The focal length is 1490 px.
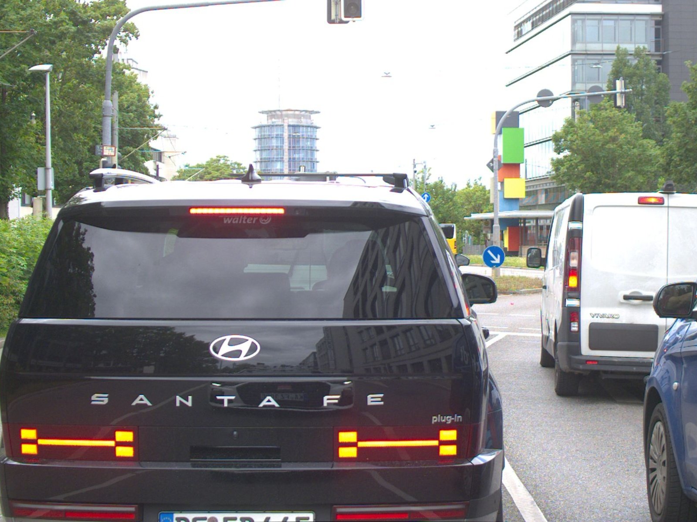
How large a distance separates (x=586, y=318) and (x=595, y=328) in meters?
0.12

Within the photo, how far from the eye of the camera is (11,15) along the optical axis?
42.2 meters

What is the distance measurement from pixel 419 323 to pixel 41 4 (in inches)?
1874

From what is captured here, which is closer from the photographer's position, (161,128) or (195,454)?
(195,454)

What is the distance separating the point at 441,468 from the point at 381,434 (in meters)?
0.23

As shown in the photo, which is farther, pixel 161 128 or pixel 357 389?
pixel 161 128

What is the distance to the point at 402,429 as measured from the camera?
16.1ft

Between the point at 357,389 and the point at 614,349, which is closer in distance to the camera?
the point at 357,389

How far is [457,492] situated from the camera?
16.1 ft

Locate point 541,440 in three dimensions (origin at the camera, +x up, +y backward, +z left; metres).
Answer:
(-1.33, -11.06, -1.43)

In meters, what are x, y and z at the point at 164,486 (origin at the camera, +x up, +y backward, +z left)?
(-0.74, -4.89, 0.60)

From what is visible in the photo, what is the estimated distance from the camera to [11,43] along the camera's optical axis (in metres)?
42.6

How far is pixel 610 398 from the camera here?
1416 cm

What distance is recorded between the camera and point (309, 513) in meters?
4.87

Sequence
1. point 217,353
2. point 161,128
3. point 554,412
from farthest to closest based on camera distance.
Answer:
1. point 161,128
2. point 554,412
3. point 217,353

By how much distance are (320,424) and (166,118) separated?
7605cm

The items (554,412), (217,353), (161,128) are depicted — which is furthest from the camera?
(161,128)

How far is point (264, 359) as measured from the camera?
4799mm

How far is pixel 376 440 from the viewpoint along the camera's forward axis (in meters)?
4.90

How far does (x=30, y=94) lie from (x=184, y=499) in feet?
154

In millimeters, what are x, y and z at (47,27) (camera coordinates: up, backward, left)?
(7249, -46673, 9410)

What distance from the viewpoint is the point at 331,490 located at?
4909 millimetres

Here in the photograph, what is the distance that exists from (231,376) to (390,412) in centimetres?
53
